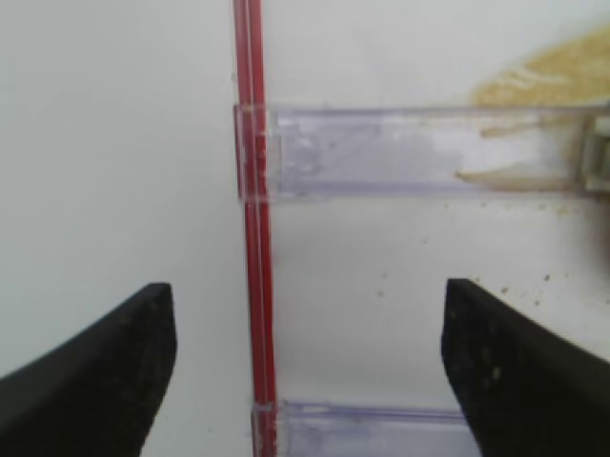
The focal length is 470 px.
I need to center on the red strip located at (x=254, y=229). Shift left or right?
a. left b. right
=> a.
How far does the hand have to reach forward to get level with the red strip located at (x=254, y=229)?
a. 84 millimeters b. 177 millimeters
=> a.
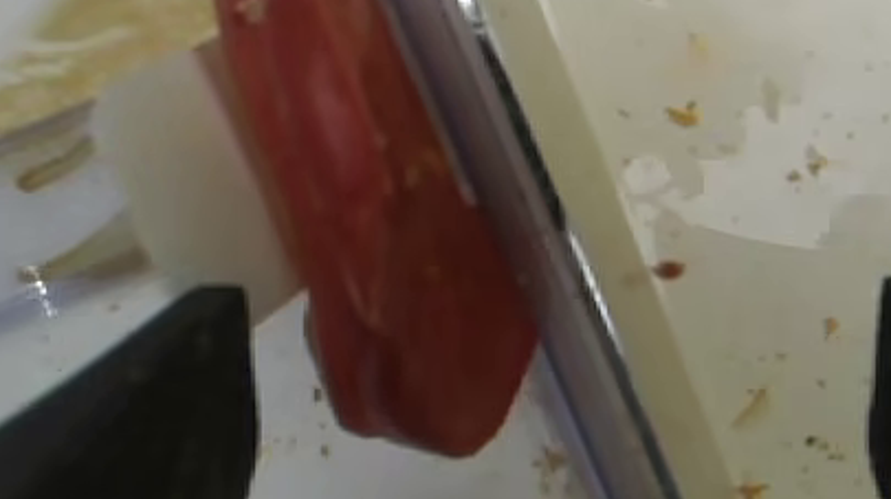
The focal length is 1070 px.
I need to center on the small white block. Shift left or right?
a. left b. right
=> a.
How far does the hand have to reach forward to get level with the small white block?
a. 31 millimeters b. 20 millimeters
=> a.
